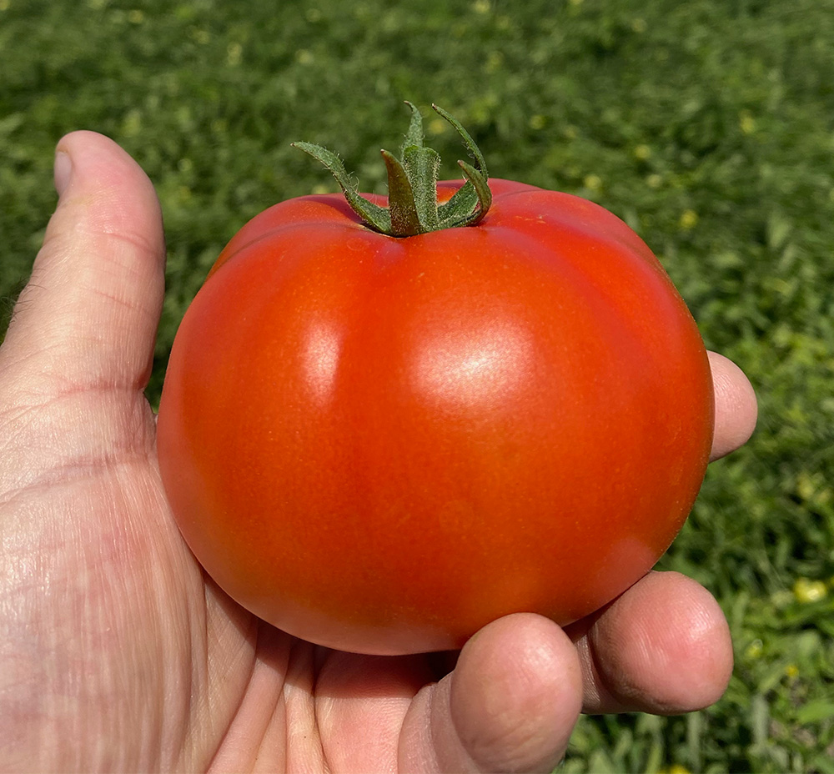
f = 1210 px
Give me the depth of the red tomato @ (434, 420). Use cm. Tell me briefly.
Answer: That's 17.7 centimeters.
Where along the depth axis is pixel (42, 463), counting from the camera, in cm? Tell me briefly.
Answer: It's roughly 21.3 centimeters from the lens.
Depth of the green calyx @ (416, 185) from the viewer, in cm? Tell me briefly.
Answer: The depth is 19.8 centimeters.
